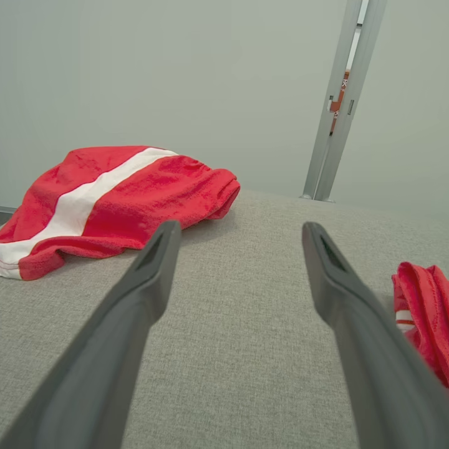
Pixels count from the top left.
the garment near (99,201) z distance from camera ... 30.9 cm
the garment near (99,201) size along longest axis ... 24.9 cm
